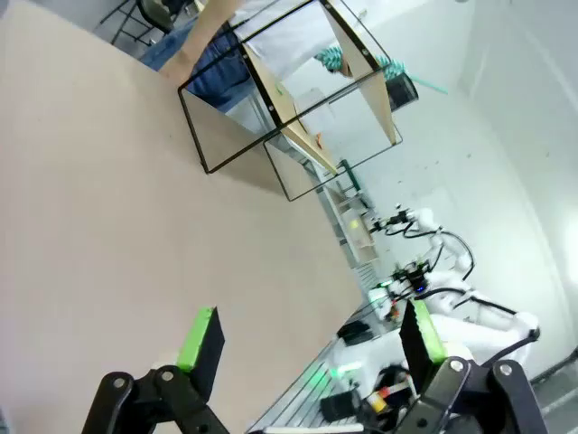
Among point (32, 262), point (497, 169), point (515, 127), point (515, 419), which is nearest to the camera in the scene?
point (515, 419)

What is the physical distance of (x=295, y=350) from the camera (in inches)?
21.42

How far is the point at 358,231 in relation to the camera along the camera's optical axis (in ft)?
7.738

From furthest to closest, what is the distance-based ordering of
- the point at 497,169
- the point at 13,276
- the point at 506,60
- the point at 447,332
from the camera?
the point at 497,169
the point at 506,60
the point at 447,332
the point at 13,276

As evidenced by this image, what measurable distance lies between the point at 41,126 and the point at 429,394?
14.91 inches

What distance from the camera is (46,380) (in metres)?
0.168

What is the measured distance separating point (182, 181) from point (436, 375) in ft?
1.484

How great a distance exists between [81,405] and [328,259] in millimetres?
884

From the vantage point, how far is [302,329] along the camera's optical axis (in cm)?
61.0

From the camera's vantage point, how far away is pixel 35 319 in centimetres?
18.5

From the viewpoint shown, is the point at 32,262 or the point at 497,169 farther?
the point at 497,169

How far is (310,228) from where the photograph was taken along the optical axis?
3.274 feet

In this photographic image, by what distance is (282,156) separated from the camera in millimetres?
1107

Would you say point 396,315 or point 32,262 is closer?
point 32,262

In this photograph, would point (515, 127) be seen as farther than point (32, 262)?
Yes

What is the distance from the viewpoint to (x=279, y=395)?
429mm

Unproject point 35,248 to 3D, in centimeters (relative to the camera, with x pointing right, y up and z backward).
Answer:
(-20.9, -2.2, -21.2)

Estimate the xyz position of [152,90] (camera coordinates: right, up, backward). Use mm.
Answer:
(-240, 229, -508)

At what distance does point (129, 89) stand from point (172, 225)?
9.34 inches

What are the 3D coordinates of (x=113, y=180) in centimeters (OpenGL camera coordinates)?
(-20.2, 4.8, -33.7)

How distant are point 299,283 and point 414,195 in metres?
3.353

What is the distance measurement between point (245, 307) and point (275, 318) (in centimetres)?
8.9

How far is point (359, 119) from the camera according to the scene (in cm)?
336.2
